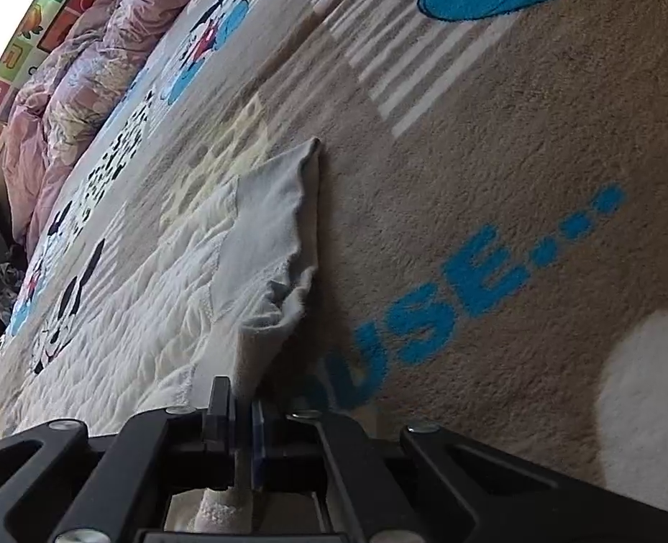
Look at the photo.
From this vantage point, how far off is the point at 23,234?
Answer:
about 1.674 m
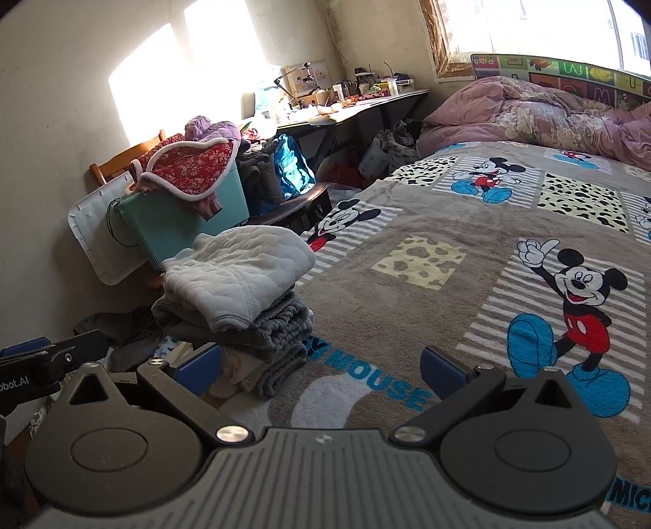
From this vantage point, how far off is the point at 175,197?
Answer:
about 0.902 m
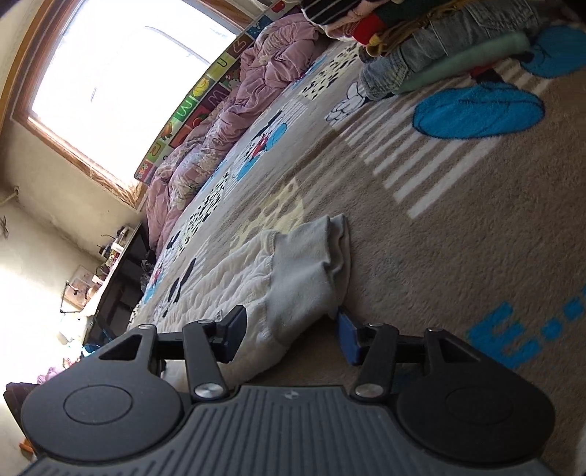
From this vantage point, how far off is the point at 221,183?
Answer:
about 0.890 m
